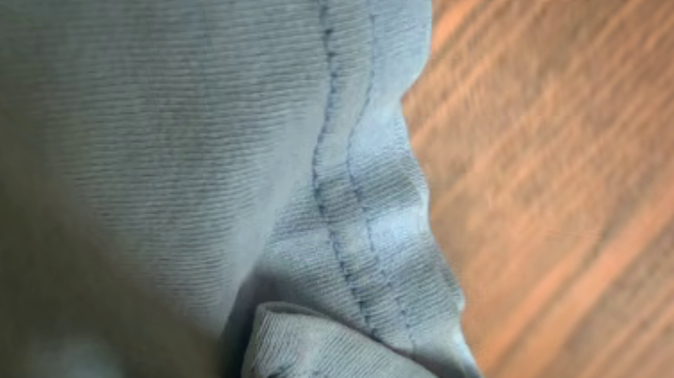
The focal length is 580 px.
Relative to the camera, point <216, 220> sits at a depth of 9 centimetres.
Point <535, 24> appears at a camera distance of 9 centimetres.
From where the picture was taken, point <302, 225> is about 10 centimetres away.
